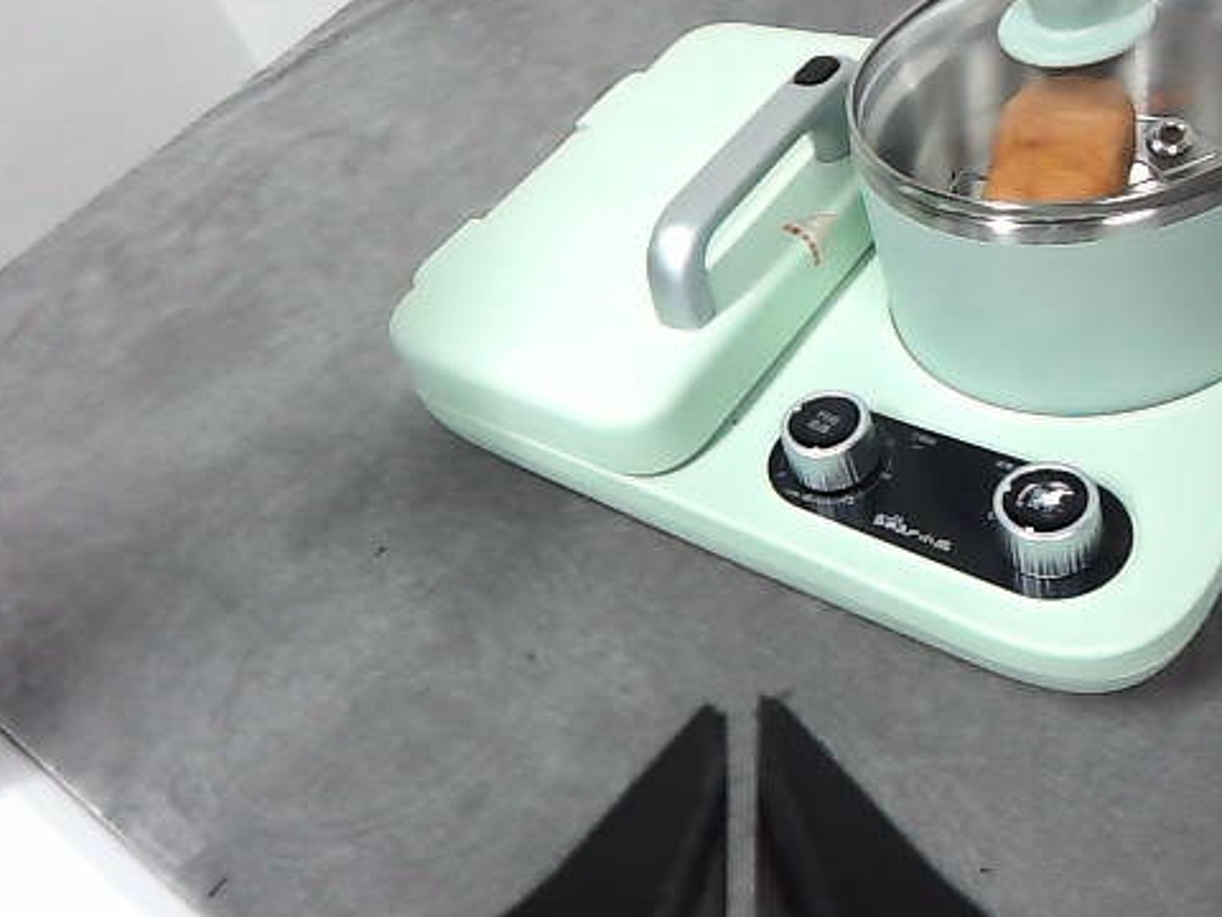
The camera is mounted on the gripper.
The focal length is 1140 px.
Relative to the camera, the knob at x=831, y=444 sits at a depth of 402 millimeters.
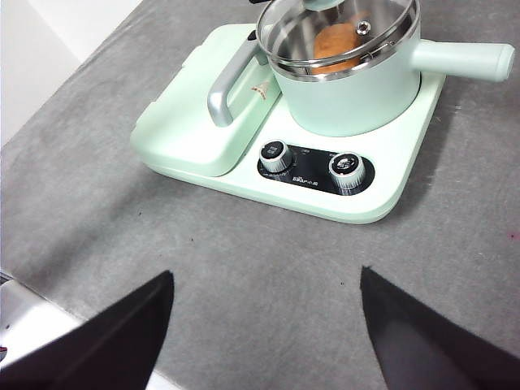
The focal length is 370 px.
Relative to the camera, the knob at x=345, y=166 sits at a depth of 357 millimeters.
